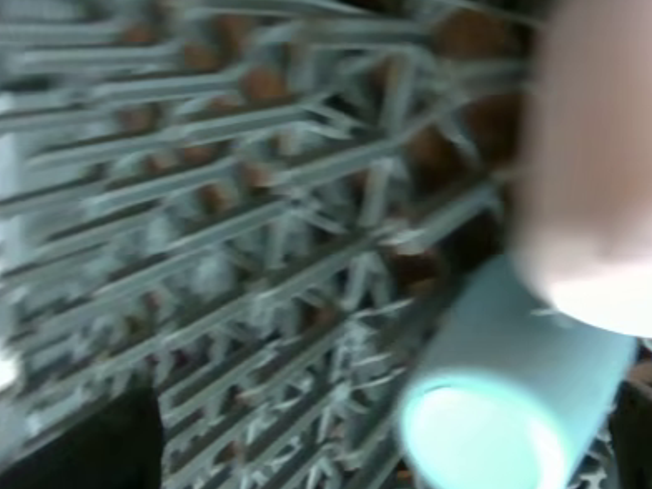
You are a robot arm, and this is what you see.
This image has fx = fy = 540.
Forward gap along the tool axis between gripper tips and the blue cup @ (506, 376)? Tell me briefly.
5.5 centimetres or so.
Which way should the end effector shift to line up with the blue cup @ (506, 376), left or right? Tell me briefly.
Confirmed: right.
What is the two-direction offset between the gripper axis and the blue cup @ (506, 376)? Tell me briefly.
Move 3.3 centimetres right and 3.4 centimetres down.
